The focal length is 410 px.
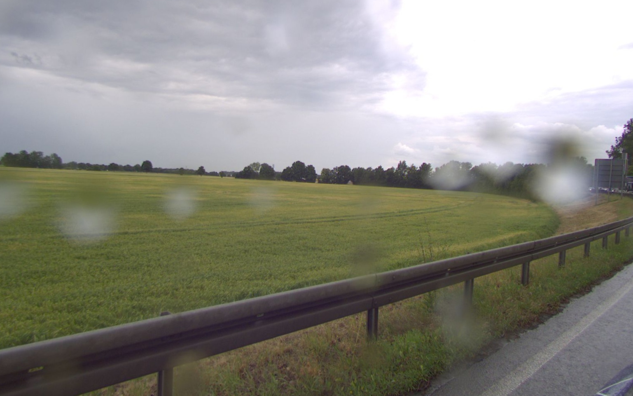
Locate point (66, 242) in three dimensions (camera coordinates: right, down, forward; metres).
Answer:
(-10.02, 1.71, 15.67)

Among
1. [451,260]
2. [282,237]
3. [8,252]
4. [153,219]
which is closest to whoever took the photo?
[8,252]

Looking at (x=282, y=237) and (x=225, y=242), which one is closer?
(x=225, y=242)

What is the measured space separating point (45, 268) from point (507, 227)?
30.7 metres

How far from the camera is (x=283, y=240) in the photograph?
769 inches

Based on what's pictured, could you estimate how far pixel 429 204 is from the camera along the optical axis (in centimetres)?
6352

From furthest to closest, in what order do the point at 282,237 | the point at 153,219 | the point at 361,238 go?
the point at 153,219 > the point at 361,238 > the point at 282,237

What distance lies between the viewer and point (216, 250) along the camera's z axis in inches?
610

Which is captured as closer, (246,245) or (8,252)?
(8,252)

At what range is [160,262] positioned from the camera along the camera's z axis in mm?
12723

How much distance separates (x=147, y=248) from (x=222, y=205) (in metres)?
26.4

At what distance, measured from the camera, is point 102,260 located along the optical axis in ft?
40.6

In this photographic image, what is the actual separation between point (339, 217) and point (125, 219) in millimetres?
16017

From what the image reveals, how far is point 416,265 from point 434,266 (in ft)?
3.26

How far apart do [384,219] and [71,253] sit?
26011 millimetres

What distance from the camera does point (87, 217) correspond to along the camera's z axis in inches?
944

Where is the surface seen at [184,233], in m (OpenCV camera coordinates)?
(-6.53, 1.69, 19.78)

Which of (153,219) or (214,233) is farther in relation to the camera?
(153,219)

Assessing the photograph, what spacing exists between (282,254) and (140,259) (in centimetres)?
538

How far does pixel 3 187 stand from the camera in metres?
47.9

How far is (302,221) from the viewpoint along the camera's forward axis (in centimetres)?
2882

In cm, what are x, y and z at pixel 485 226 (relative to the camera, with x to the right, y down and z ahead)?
(1284, 206, 3251)

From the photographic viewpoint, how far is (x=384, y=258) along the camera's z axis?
15.4m
